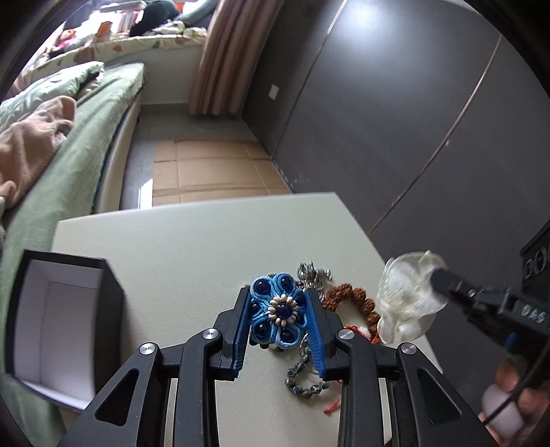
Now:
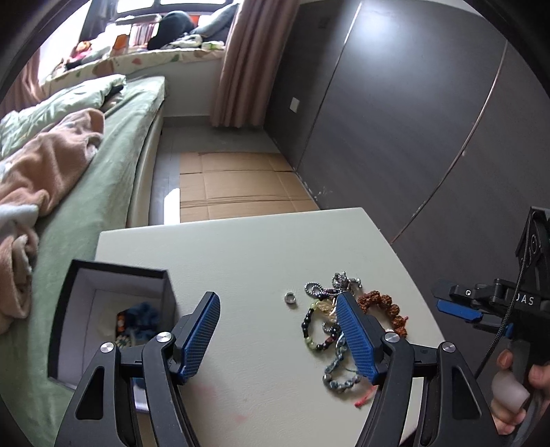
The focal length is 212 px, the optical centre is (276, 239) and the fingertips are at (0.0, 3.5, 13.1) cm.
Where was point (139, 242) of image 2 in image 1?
[97, 230]
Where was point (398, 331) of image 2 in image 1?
[372, 329]
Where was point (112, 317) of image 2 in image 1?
[65, 310]
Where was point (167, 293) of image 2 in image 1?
[109, 284]
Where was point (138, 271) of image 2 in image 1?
[85, 261]
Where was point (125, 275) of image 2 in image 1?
[73, 265]
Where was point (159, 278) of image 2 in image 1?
[99, 268]
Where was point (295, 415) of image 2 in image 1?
[255, 423]
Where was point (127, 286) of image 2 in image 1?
[75, 277]
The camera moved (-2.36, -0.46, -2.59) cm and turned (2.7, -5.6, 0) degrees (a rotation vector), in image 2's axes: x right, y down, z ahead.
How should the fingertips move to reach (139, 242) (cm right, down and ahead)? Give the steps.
Match in image 1: (97, 230)
Lens distortion: too large to triangulate
Estimated depth ≈ 22.2 cm
Right of the camera ≈ -16.9 cm
Down from the camera ≈ 0.4 cm
From the fingertips = (right, down, depth) - fingertips = (-16.9, 0.4, 22.2) - (0.0, 3.5, 13.1) = (-16.9, -3.1, 9.1) cm
Is that point where the fingertips would close? no
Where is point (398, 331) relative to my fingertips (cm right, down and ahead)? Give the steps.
Match in image 1: (372, 329)
Lens distortion: too large to triangulate
Estimated depth ≈ 21.4 cm
Right of the camera ≈ 15.1 cm
Down from the camera ≈ 11.5 cm
From the fingertips = (right, down, depth) - fingertips = (15.1, 11.5, 21.4) - (0.0, 3.5, 13.1) = (15.1, 8.0, 8.3) cm
Is that point where the fingertips would close? no
